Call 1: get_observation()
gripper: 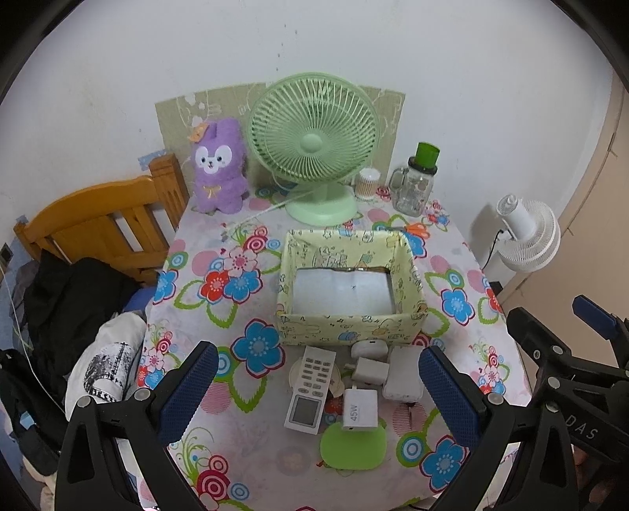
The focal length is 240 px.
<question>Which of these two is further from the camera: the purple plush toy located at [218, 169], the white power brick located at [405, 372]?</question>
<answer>the purple plush toy</answer>
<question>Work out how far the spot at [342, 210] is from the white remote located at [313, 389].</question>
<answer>15.3in</answer>
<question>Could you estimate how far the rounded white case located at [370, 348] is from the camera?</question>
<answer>12.6in</answer>
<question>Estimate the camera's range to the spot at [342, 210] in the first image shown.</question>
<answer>21.0in</answer>
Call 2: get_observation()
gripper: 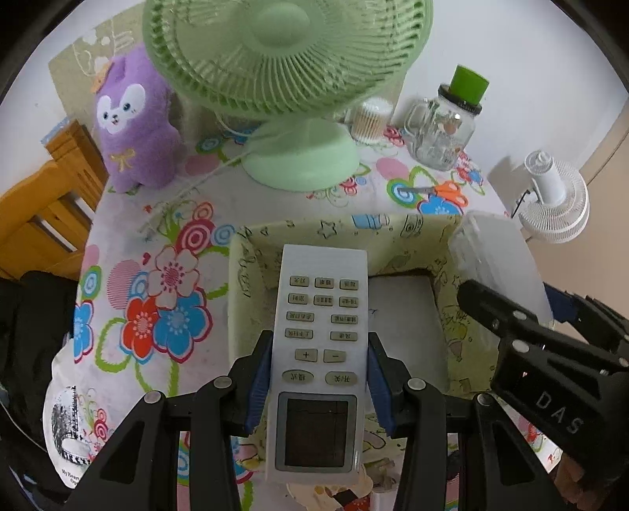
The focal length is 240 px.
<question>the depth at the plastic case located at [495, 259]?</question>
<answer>4.2in</answer>
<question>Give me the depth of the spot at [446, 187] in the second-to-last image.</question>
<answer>26.3in</answer>
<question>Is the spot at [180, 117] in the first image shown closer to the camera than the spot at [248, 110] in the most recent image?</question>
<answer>no</answer>
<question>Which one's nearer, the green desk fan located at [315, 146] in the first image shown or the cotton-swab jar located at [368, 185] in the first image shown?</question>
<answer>the green desk fan</answer>
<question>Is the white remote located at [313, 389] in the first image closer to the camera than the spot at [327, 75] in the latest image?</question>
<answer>no</answer>
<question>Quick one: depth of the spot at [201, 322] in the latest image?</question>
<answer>8.6in</answer>
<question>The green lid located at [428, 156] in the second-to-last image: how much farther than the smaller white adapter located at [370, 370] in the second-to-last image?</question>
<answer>5.3in</answer>
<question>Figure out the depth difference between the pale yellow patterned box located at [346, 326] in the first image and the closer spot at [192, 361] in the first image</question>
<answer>8.1in</answer>
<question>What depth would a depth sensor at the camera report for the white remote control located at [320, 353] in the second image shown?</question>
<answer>4.0in</answer>
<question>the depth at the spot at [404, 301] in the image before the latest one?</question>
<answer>13.9in</answer>
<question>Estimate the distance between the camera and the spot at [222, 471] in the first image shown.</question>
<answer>9.1in</answer>
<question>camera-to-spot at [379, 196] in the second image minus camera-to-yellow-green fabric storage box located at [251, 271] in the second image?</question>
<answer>5.5in</answer>
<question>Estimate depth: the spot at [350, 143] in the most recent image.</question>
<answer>12.7in</answer>
